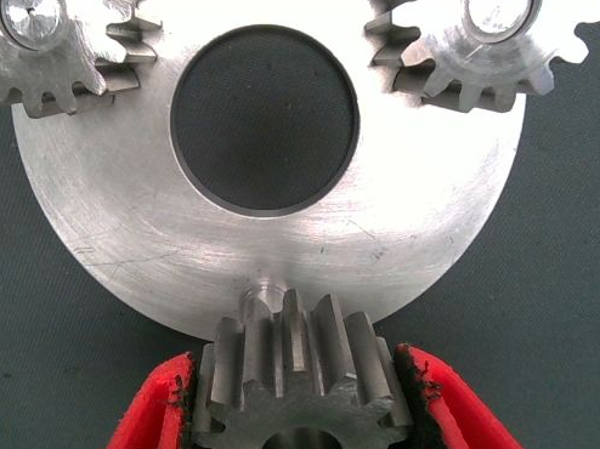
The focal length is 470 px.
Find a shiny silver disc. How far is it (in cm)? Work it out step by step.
Position in the image: (413, 198)
Edge pixels: (136, 308), (375, 7)
Size in pixels = sqrt((375 - 136)^2 + (308 - 7)^2) = 384 px
Real size ≈ 10.5 cm
Distance from the camera = focal length * real size / size in pixels = 470 * 10.5 / 384 = 12.9 cm
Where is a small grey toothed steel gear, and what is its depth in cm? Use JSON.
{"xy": [51, 24], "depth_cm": 9.1}
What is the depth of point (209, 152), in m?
0.132
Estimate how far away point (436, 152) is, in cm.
12.5
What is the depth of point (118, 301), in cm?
14.8
